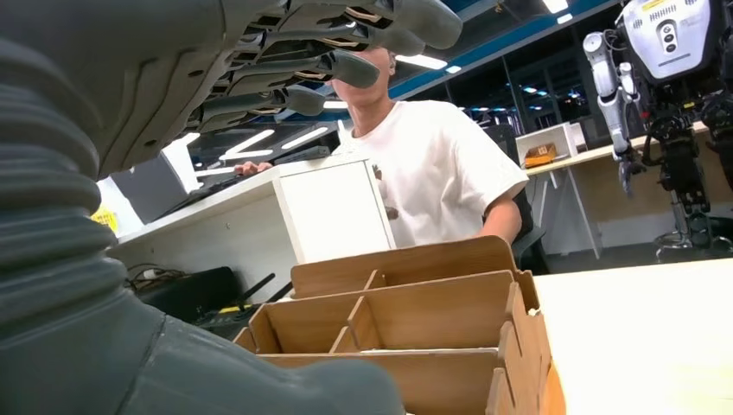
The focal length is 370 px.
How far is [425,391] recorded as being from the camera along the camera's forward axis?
0.175 metres

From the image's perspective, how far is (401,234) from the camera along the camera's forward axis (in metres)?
0.891
